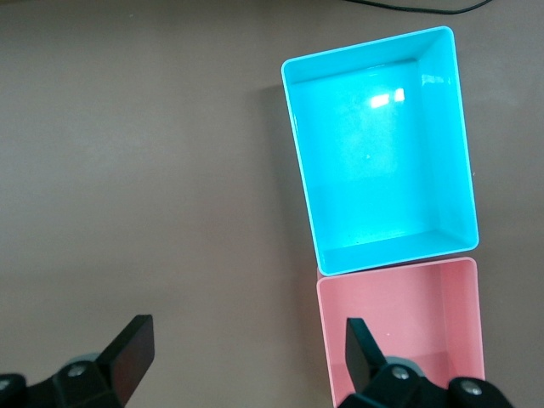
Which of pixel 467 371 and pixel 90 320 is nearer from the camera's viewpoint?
pixel 467 371

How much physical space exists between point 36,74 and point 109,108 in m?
0.139

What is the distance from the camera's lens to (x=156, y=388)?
2.063 feet

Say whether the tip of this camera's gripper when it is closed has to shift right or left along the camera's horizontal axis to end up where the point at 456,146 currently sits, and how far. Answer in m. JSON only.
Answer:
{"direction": "right", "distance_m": 0.281}

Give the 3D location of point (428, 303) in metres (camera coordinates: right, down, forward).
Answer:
(0.282, 0.180, 0.596)

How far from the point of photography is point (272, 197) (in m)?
0.582

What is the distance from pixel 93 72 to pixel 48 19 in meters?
0.116

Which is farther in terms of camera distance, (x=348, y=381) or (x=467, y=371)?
(x=348, y=381)

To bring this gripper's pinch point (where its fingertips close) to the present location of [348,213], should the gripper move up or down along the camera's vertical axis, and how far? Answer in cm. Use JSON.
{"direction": "up", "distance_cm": 4.5}

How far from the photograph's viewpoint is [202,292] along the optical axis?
0.605 metres

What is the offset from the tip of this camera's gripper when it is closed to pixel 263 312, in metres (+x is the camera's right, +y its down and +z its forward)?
(-0.010, 0.138, 0.442)

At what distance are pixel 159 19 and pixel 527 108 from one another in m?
0.641

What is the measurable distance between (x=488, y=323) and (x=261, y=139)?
1.732ft

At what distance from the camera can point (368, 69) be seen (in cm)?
55.3

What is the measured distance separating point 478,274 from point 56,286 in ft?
2.544

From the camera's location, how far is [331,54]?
1.521ft

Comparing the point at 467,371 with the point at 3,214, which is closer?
the point at 467,371

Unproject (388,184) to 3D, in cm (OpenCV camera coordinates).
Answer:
(20.1, -3.6, 57.5)

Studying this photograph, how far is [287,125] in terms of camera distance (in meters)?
0.567

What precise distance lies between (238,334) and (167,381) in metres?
0.169

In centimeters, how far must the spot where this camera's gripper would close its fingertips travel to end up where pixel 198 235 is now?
44.8

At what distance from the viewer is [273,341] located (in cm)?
61.1

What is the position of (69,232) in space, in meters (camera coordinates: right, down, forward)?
(-0.377, 0.050, 0.601)

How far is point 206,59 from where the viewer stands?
22.01 inches

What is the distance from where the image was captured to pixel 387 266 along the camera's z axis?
496mm
